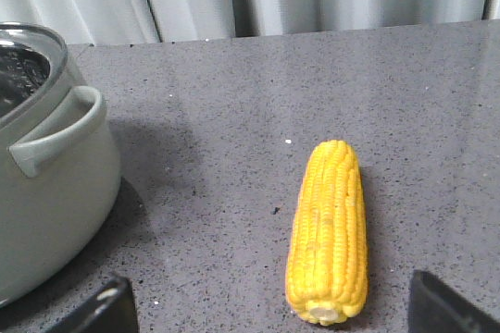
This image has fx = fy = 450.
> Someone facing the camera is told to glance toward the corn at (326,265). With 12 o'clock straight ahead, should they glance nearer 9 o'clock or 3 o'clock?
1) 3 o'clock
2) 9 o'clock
2
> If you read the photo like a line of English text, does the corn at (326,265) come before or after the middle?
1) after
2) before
1
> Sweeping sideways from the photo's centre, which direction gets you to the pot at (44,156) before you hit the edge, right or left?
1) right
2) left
2
